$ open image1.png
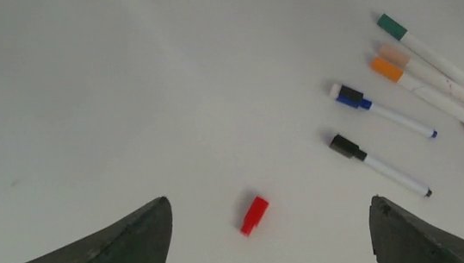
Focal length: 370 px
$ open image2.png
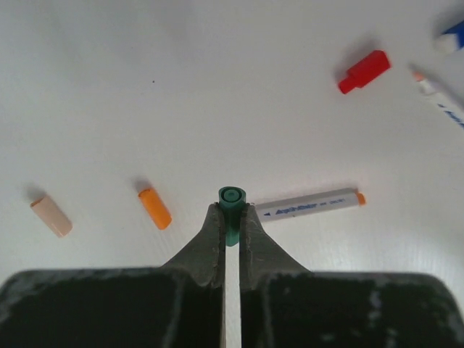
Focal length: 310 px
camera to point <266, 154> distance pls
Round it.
23 cm
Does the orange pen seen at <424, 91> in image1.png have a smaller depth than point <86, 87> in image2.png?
No
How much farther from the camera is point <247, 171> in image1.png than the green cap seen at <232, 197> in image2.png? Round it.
19 cm
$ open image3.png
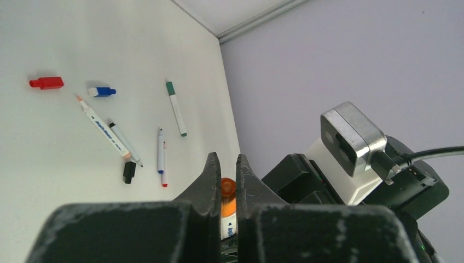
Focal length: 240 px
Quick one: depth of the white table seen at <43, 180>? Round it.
27 cm
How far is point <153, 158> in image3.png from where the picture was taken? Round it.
42 cm
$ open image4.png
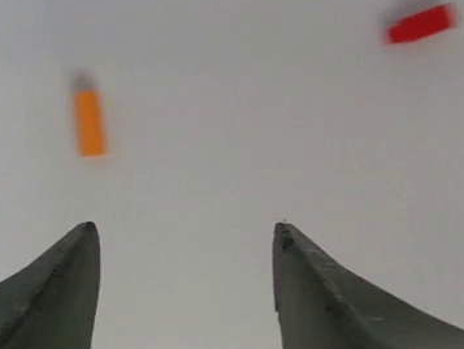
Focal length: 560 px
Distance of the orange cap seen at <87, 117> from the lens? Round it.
26 cm
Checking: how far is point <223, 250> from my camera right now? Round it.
28 cm
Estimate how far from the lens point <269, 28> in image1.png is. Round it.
37 cm
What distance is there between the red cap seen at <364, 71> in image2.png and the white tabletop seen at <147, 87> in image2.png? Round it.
14 cm
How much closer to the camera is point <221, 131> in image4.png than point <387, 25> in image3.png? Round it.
35 cm
